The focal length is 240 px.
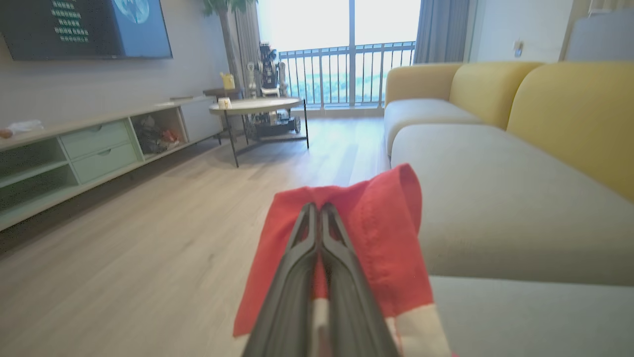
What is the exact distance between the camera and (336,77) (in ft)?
10.240

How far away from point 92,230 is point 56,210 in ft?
1.604

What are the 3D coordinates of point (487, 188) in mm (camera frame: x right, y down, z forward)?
(471, 50, 651)

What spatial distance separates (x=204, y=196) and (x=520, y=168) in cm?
149.8

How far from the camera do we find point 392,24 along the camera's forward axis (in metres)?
2.757

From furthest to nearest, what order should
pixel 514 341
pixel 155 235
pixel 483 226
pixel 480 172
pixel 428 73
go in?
1. pixel 428 73
2. pixel 155 235
3. pixel 480 172
4. pixel 483 226
5. pixel 514 341

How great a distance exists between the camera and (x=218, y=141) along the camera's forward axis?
100.24 inches

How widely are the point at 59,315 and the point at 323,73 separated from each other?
10.213 feet

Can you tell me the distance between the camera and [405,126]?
1.470 m

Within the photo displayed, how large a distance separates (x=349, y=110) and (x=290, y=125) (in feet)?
3.272

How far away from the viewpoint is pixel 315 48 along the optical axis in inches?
120.84

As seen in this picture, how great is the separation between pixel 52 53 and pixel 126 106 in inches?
20.47

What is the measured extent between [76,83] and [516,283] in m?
2.199

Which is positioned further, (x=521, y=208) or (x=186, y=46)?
(x=186, y=46)

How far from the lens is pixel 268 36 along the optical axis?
313.7cm

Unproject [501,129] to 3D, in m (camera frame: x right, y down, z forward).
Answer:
(0.989, -0.216, 1.262)

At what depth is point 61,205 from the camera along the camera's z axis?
147.2cm

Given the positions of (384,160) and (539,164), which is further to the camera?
(384,160)

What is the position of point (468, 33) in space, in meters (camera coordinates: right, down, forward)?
(1.551, -1.381, 2.397)

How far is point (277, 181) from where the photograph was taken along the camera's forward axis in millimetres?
1552

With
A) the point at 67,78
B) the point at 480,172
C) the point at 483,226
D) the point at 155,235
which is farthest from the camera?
the point at 67,78

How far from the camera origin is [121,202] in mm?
1472

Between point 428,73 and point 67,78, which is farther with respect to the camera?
point 428,73
